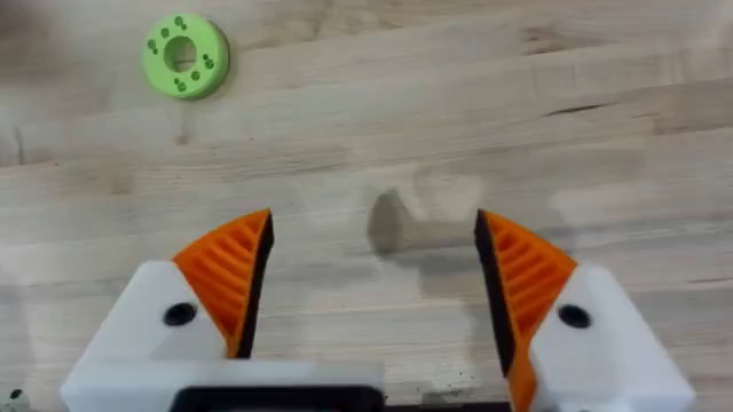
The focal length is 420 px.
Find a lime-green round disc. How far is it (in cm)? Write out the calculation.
Position in the image: (191, 84)
Endpoints: (143, 56), (228, 56)
Size in the image = 228 − 143 = 85 px
True size ≈ 9.2 cm
Distance from the camera = focal length × true size ÷ size in the image = 420 × 9.2 ÷ 85 = 45.5 cm
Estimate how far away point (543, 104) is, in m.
0.41
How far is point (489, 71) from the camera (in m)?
0.42
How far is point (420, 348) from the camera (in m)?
0.42
